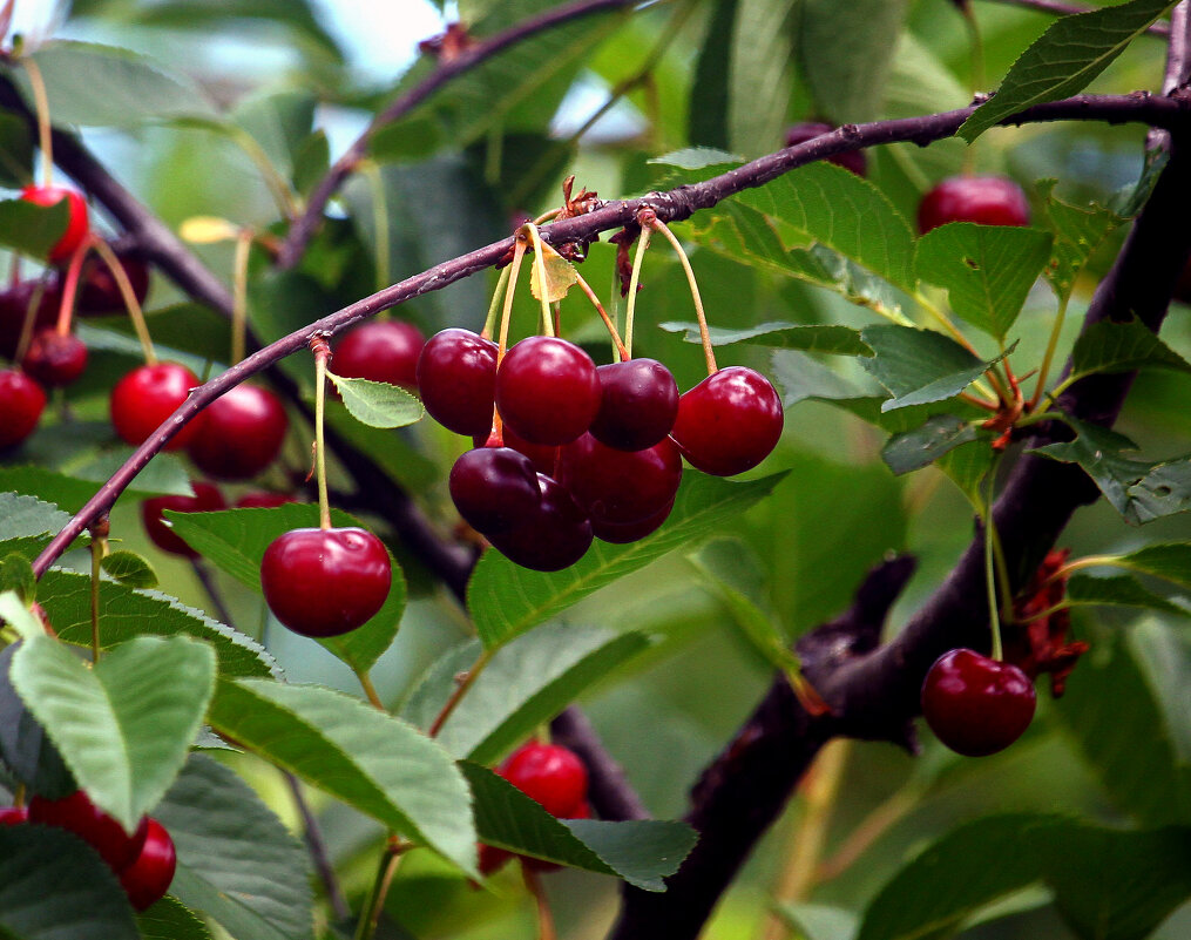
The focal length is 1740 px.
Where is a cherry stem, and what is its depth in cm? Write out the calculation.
Position in the image: (694, 293)
Edge pixels: (655, 216), (718, 371)
Size in the image = √((718 − 655)² + (371 − 216)²) = 167 px
Physical size ≈ 2.5 cm
Distance = focal length × physical size / size in the image = 1740 × 2.5 / 167 = 26.0 cm
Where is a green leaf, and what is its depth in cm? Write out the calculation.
Position in the image: (603, 563)
Edge pixels: (474, 619), (782, 475)
Size in the image = √((782 − 474)² + (619 − 475)²) = 340 px
Physical size ≈ 6.1 cm
Distance = focal length × physical size / size in the image = 1740 × 6.1 / 340 = 31.2 cm
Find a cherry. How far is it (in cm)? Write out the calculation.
Position in the image: (325, 579)
Edge pixels: (261, 585), (392, 572)
Size in the image = √((392 − 261)² + (585 − 572)²) = 132 px
Physical size ≈ 1.9 cm
Distance = focal length × physical size / size in the image = 1740 × 1.9 / 132 = 25.0 cm
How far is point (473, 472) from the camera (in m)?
0.25
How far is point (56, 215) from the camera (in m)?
0.38
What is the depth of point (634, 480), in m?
0.26
